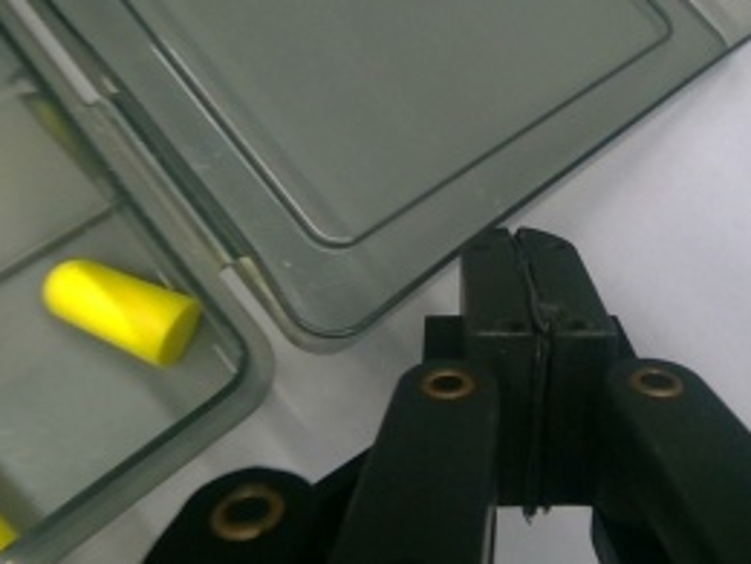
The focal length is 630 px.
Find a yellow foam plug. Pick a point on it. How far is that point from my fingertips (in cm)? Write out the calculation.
Where the fingertips would meet: pixel (507, 277), depth: about 11.2 cm
Yellow foam plug: pixel (134, 313), depth: about 10.3 cm
Forward = object depth - fingertip depth = 10.3 - 11.2 = -0.9 cm
Right of the fingertips: about -6.2 cm
Down from the fingertips: about 0.6 cm
Straight-line distance = sqrt(forward^2 + right^2 + down^2) = sqrt((-0.9)^2 + (-6.2)^2 + 0.6^2) = 6.3 cm
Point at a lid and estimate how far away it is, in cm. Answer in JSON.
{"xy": [362, 59], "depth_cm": 13.8}
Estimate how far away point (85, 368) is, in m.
0.109
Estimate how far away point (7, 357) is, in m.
0.108
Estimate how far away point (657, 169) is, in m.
0.147
